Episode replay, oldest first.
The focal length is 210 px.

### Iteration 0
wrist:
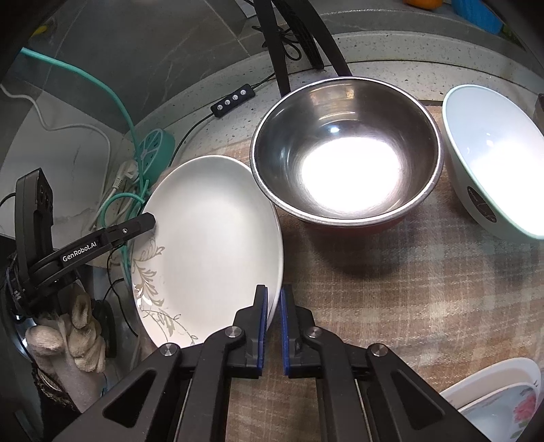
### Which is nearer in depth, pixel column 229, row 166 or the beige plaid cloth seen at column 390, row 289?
The beige plaid cloth seen at column 390, row 289


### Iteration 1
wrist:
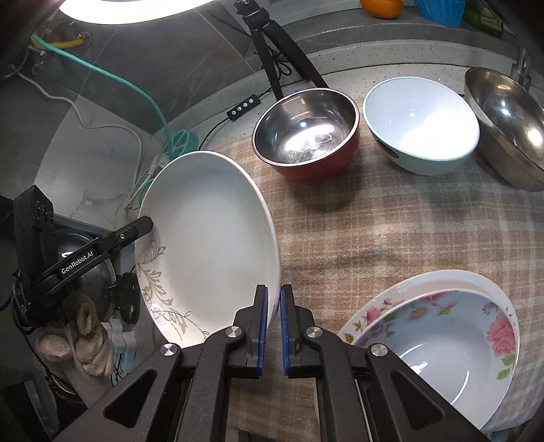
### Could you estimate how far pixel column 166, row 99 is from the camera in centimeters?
35.6 centimetres

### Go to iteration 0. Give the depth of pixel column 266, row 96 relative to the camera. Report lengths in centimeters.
24.7 centimetres

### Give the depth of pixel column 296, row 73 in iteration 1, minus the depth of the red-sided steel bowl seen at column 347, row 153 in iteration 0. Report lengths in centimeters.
16.3 centimetres

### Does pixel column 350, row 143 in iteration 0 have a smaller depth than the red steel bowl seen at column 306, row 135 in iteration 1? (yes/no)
Yes

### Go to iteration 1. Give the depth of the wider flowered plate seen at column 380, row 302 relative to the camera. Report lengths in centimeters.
14.1 centimetres

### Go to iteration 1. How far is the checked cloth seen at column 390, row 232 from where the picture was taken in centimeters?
16.7 centimetres

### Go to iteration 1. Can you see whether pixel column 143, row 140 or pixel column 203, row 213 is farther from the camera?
Pixel column 143, row 140

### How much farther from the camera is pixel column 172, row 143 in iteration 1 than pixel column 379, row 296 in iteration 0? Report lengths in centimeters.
29.6 centimetres

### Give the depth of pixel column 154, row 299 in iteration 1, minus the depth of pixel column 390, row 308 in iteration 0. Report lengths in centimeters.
7.3 centimetres

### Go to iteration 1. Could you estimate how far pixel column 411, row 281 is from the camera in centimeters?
13.2 centimetres

